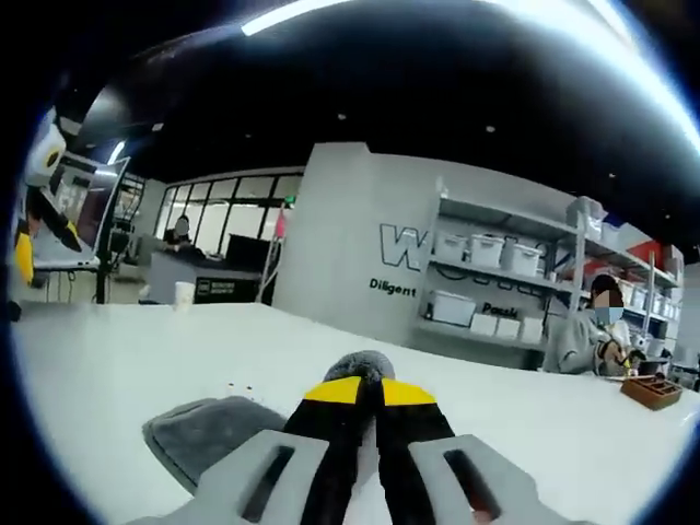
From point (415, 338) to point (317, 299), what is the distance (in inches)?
47.26

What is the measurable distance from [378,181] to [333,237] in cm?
89.3

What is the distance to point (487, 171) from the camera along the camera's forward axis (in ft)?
7.682

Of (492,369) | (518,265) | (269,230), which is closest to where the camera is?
(492,369)

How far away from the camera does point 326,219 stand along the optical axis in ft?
8.861

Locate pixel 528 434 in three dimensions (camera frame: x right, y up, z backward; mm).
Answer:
(317, -307, -270)

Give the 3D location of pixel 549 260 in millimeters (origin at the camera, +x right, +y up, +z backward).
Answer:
(2184, 144, -2051)

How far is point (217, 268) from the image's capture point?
2.031 m

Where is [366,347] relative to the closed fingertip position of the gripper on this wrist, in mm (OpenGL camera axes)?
(5, -195, -628)

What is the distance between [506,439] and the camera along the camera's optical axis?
0.886ft

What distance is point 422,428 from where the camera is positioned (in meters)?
0.063

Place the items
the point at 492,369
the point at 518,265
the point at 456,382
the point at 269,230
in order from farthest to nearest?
the point at 269,230, the point at 518,265, the point at 492,369, the point at 456,382

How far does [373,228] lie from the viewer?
8.658 feet

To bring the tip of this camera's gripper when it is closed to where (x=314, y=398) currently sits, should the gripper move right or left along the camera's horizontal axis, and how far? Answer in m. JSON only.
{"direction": "left", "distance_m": 0.030}

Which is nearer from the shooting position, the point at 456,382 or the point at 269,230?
the point at 456,382

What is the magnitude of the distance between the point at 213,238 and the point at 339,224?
2.984m

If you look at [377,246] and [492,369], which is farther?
[377,246]

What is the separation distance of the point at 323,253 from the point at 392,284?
881 mm

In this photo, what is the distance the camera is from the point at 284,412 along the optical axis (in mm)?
294

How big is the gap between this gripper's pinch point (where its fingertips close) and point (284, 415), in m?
0.259

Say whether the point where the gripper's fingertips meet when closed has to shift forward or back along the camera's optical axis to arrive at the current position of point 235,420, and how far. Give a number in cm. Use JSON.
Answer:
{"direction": "forward", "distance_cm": 8.1}

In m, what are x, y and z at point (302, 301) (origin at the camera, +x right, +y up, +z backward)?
(-0.716, -0.338, -2.707)

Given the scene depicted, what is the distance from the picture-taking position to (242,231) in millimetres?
3747

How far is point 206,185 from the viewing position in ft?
13.585

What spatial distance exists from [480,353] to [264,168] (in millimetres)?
4377

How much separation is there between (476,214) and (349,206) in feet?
4.702

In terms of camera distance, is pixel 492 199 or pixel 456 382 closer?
pixel 456 382
